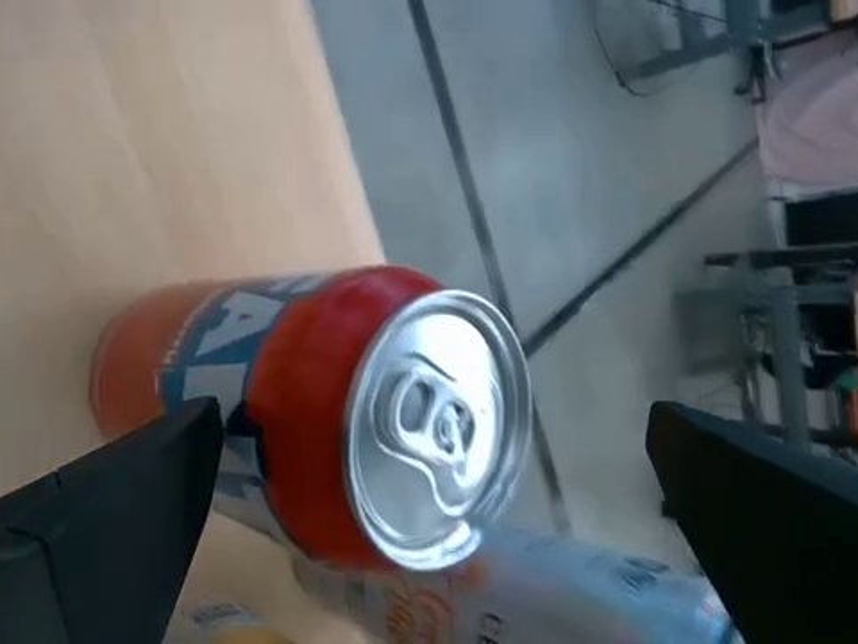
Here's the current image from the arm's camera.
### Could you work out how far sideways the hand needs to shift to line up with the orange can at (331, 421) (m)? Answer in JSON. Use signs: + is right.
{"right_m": -0.021}

